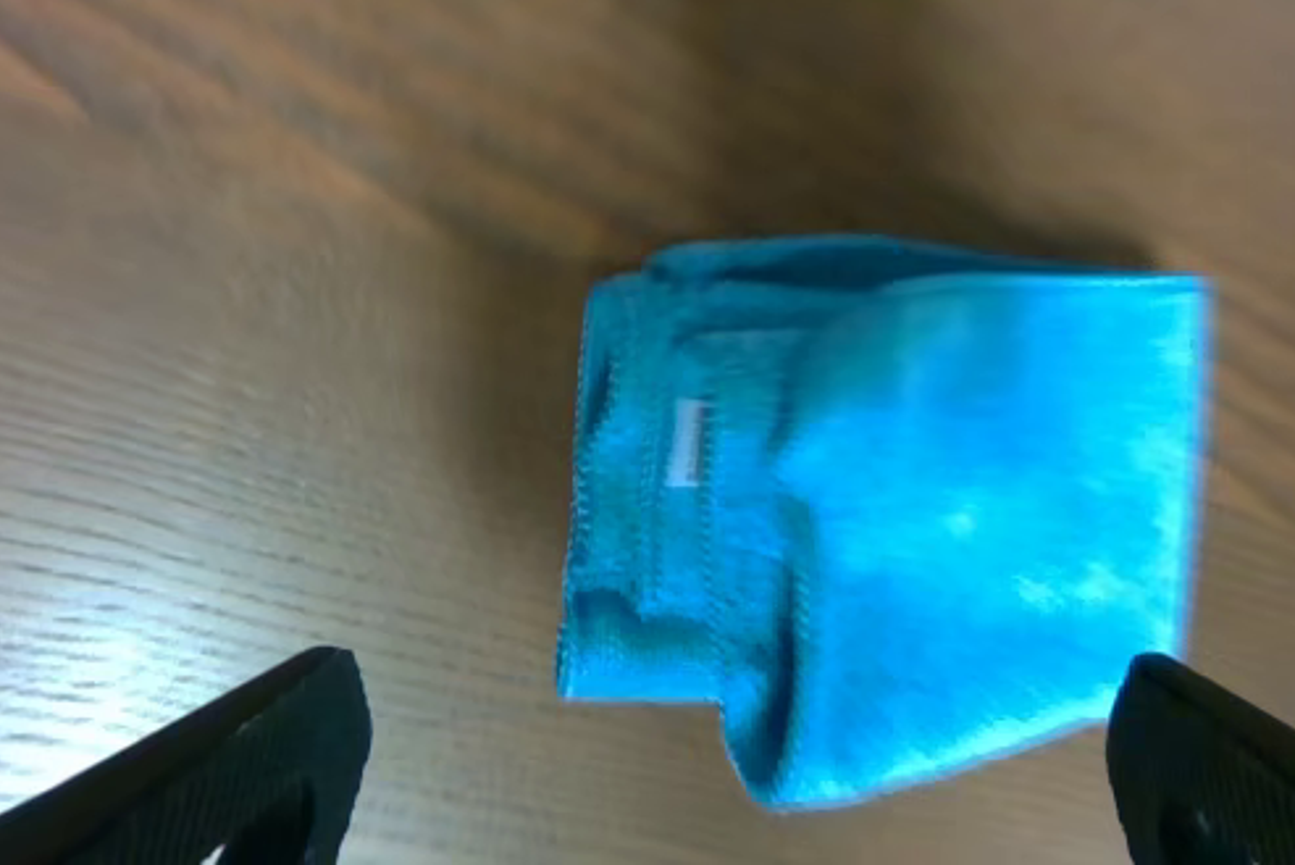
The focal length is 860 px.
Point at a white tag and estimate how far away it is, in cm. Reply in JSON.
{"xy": [686, 408], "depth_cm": 17.9}
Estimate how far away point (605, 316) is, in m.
0.186
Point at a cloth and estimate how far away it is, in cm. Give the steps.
Position in the image: (891, 416)
Opposite edges: (859, 797), (904, 244)
Span in pixels = √((904 − 859)² + (797 − 244)²) = 555 px
True span ≈ 12.9 cm
Distance = focal length × true span / span in pixels = 860 × 12.9 / 555 = 20.0 cm
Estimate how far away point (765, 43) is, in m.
0.217
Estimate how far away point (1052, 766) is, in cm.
25.2
